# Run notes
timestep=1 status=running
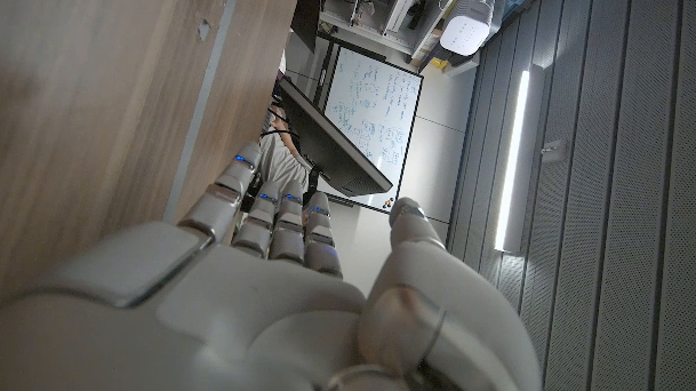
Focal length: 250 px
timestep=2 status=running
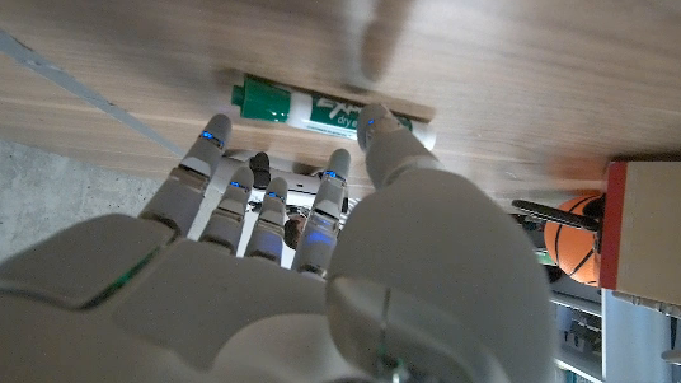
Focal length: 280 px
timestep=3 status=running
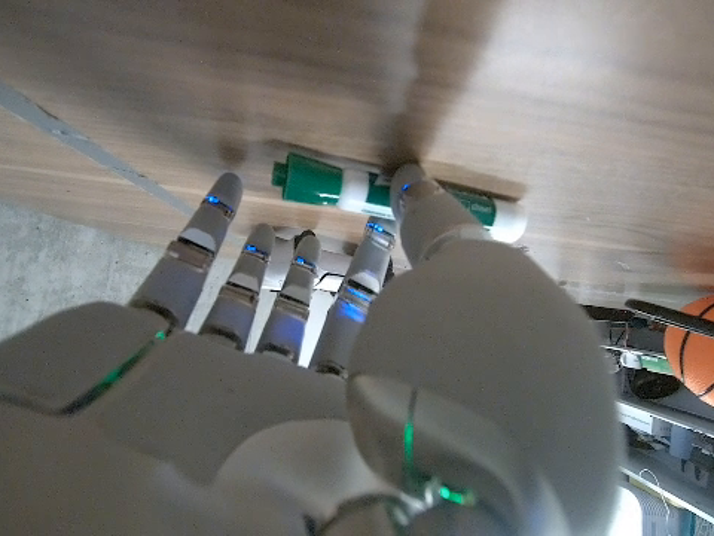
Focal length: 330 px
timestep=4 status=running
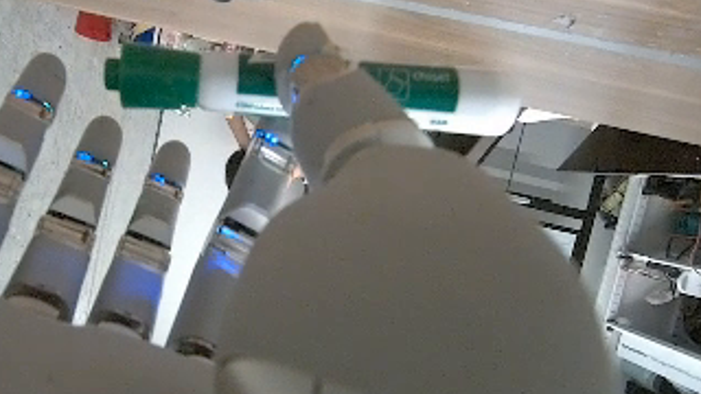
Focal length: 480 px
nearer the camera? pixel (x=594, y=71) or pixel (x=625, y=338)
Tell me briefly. Pixel (x=594, y=71) is closer.
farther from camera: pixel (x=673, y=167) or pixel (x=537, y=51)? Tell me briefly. Pixel (x=673, y=167) is more distant.
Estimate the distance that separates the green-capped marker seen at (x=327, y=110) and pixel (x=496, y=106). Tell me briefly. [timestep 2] That's roughly 0.09 metres.
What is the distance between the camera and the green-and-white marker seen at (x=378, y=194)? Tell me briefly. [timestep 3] About 0.14 metres.
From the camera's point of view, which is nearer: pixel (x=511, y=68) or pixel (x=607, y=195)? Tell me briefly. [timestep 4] Pixel (x=511, y=68) is nearer.
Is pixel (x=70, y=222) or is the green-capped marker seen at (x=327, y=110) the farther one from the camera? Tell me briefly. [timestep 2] The farther one is pixel (x=70, y=222).
